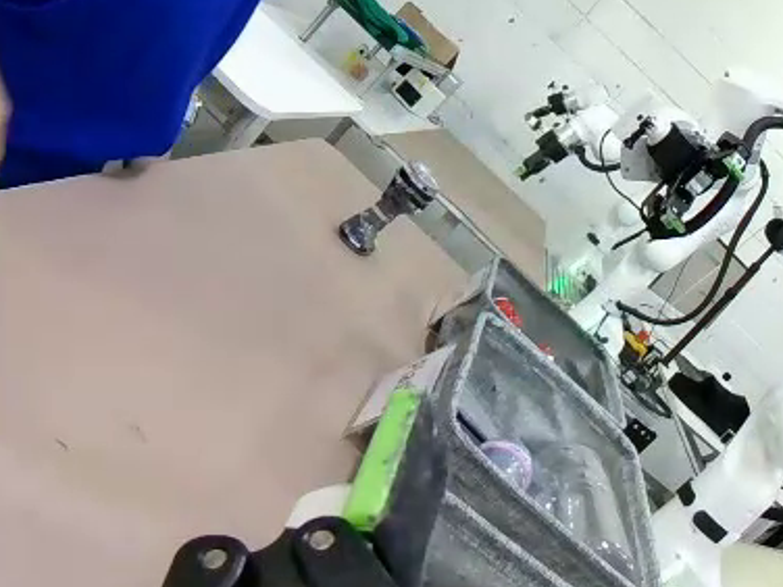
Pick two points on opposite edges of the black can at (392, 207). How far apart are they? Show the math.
True span ~ 13.0 cm
Opposite edges: (350, 248), (428, 173)
Span in the image = sqrt((428 - 350)**2 + (248 - 173)**2) = 108 px
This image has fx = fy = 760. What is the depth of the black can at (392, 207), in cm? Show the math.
Depth = focal length * true span / span in the image = 760 * 13.0 / 108 = 91.5 cm
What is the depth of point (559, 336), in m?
1.064
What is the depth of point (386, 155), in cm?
203.2
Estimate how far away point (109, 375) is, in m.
0.393
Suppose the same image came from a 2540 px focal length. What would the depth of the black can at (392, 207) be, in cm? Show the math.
Depth = focal length * true span / span in the image = 2540 * 13.0 / 108 = 305.7 cm
